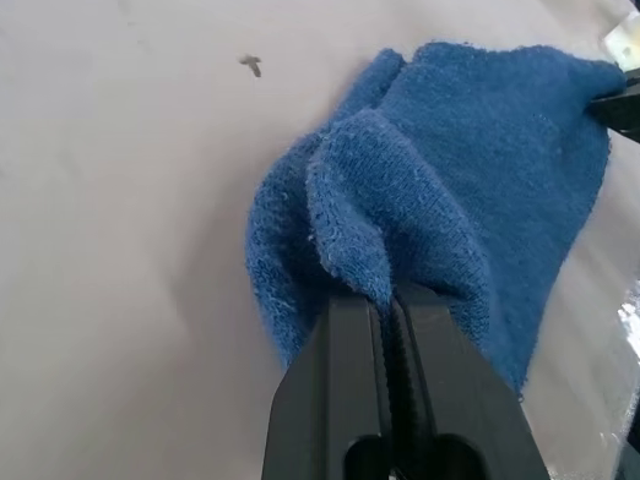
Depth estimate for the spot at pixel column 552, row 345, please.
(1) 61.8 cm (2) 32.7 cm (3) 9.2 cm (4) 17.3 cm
4
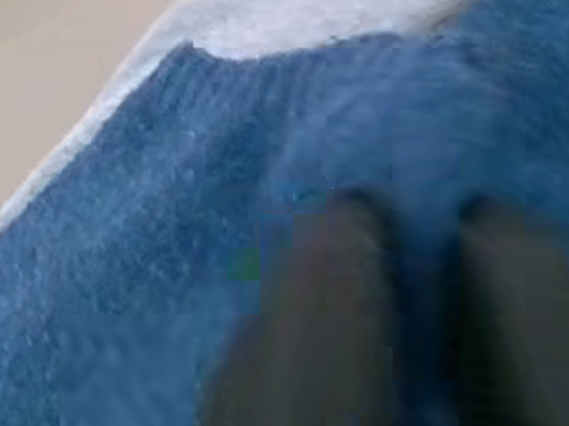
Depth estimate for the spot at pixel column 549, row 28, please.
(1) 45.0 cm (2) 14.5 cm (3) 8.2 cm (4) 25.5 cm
2
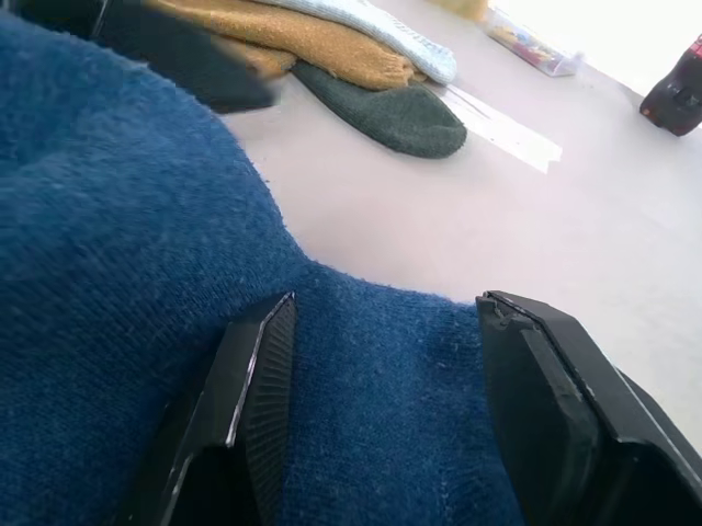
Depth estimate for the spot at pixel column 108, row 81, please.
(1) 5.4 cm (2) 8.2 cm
2
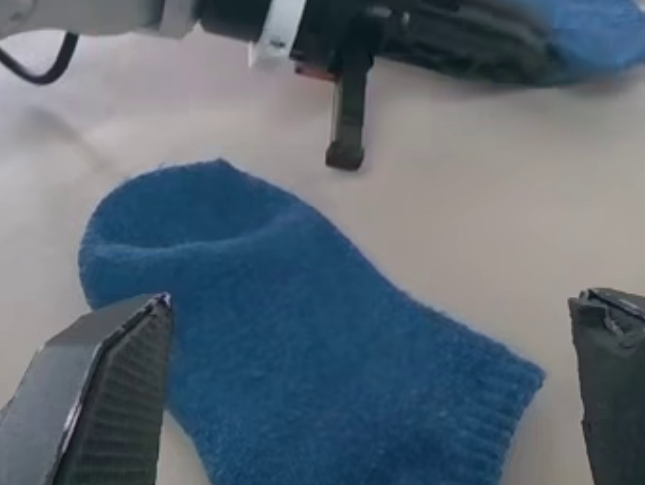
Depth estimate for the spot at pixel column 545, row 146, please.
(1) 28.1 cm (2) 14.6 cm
1
